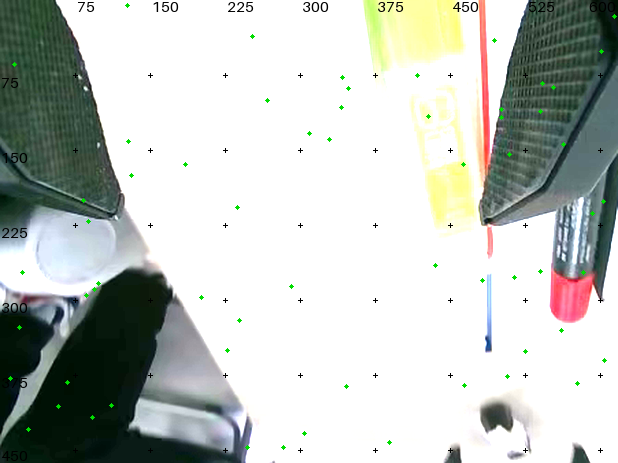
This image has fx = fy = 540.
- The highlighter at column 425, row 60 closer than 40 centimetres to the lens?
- yes
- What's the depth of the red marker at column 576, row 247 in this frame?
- approx. 21.0 centimetres
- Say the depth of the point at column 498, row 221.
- approx. 9.7 centimetres
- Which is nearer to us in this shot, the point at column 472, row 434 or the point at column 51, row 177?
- the point at column 51, row 177
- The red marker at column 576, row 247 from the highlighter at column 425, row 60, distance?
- approx. 10.3 centimetres
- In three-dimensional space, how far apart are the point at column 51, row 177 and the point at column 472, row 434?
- approx. 30.1 centimetres
